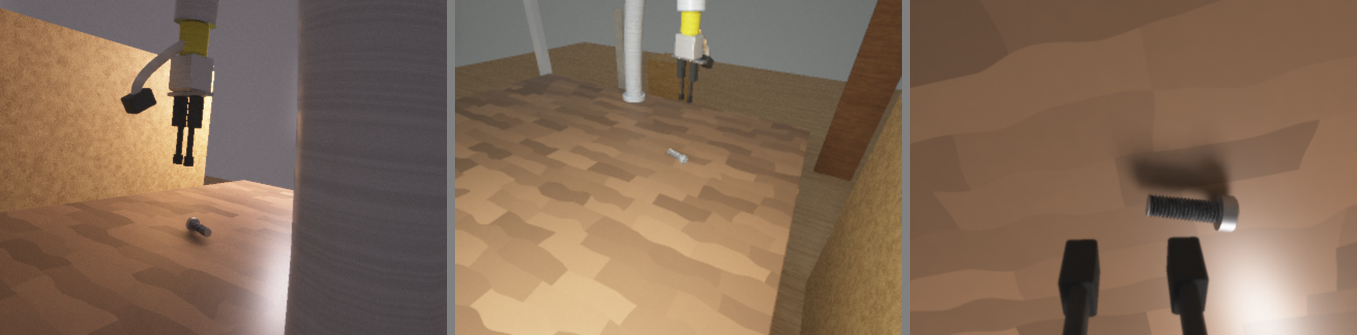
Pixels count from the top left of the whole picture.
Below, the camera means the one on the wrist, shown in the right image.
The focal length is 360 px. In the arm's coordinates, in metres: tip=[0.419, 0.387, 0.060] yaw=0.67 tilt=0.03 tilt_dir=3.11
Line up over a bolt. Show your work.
Bolt: pixel (1196, 210)
Spot straight below the gripper: (1134, 95)
Offset right in the picture ≈ 0.039 m
Offset up in the picture ≈ -0.074 m
Picture right, in the arm's axes = (cos(yaw), sin(yaw)) = (cos(0.67), sin(0.67)) = (0.784, 0.621)
Picture up, in the arm's axes = (-sin(yaw), cos(yaw)) = (-0.621, 0.784)
Move = offset right × picture right + offset up × picture up = 0.039 × (0.784, 0.621) + (-0.074) × (-0.621, 0.784) = (0.077, -0.034) m
Target = tip + move = (0.419, 0.387) + (0.077, -0.034) = (0.496, 0.353) m
Length of the move = √(0.077² + (-0.034)²) = 0.084 m
Lined up already (within 0.02 m)? 0.084 ≥ 0.02, so no
